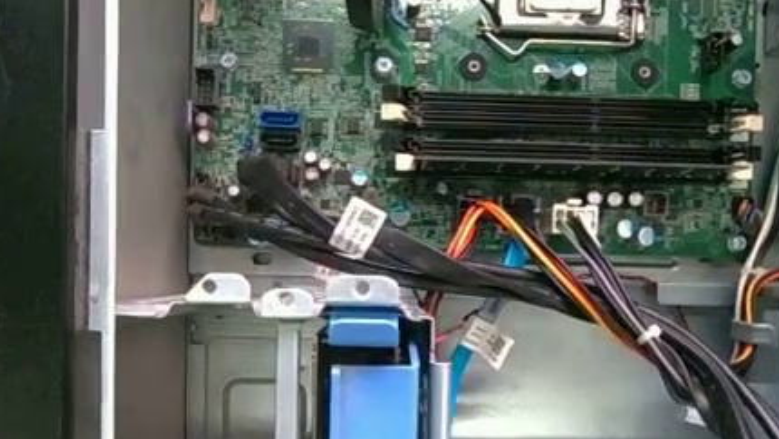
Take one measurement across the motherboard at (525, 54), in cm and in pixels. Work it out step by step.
True span ≈ 24.4 cm
Edges: (195, 52), (755, 57)
Span in the image = √((755 − 195)² + (57 − 52)²) = 560 px
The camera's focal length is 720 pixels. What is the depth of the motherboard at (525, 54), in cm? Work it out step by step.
Depth = focal length × true span / span in the image = 720 × 24.4 / 560 = 31.4 cm
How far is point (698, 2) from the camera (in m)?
0.312
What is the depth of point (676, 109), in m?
0.305
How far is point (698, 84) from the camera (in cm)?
31.3
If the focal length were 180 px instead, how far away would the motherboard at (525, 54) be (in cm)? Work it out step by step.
Depth = focal length × true span / span in the image = 180 × 24.4 / 560 = 7.8 cm
